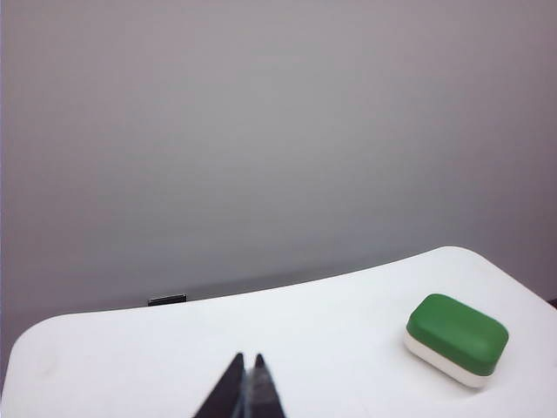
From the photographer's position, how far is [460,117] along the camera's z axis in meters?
0.928

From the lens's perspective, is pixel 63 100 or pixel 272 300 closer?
pixel 272 300

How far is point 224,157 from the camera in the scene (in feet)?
2.597

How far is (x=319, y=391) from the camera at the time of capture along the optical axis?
43.3 cm

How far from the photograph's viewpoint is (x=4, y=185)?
68.4 cm

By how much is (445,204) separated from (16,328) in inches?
41.39

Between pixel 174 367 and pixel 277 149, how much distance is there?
498mm

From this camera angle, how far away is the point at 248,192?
0.853 m

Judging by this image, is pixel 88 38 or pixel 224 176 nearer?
pixel 88 38

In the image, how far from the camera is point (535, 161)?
3.546 ft

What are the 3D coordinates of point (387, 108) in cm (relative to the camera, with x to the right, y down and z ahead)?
(22.0, -22.0, 85.6)

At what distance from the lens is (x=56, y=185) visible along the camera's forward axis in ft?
2.337

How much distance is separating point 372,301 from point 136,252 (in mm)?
516

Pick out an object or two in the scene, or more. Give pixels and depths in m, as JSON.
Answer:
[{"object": "table", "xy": [130, 366], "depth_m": 0.437}, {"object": "block", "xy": [457, 338], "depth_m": 0.447}]

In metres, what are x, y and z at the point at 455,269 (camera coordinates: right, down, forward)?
(0.287, 0.100, 0.670)

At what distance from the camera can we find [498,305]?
1.950 feet

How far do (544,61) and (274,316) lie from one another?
87.7 cm

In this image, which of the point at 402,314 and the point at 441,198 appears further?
the point at 441,198
